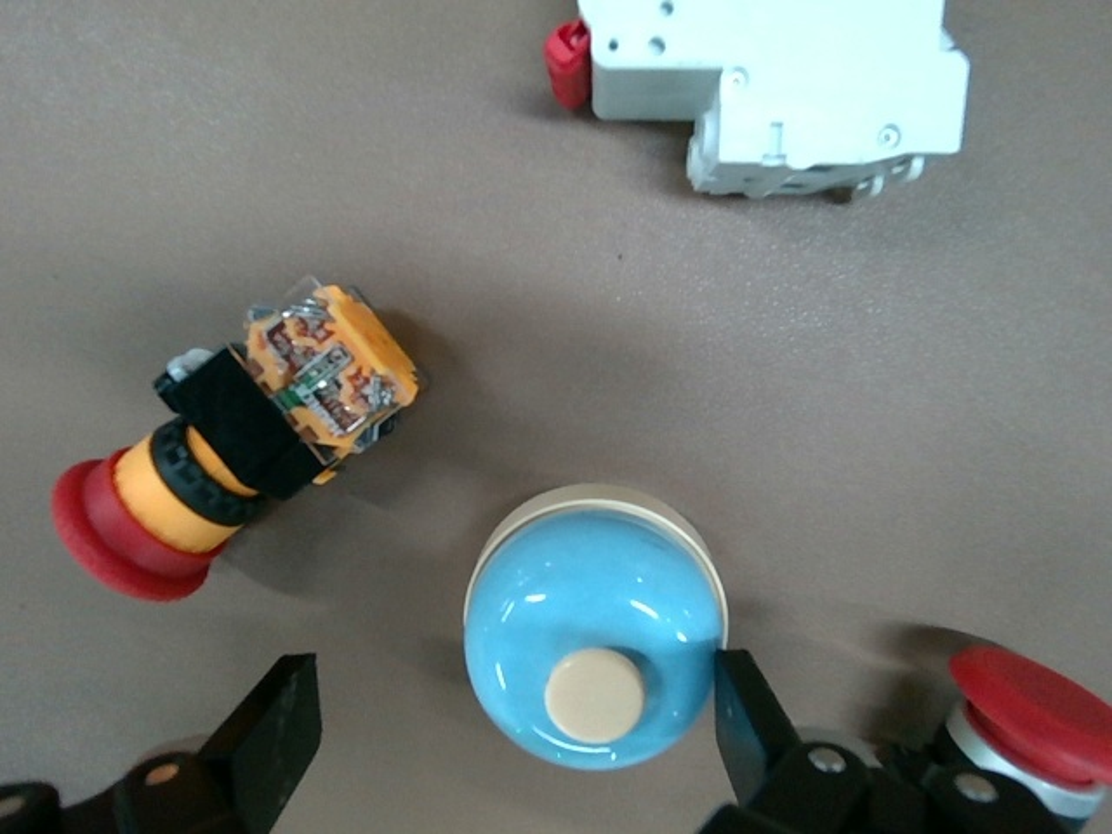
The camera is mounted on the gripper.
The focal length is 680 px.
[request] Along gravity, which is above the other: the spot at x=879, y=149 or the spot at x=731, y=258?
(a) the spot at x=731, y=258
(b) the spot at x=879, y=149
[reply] (b) the spot at x=879, y=149
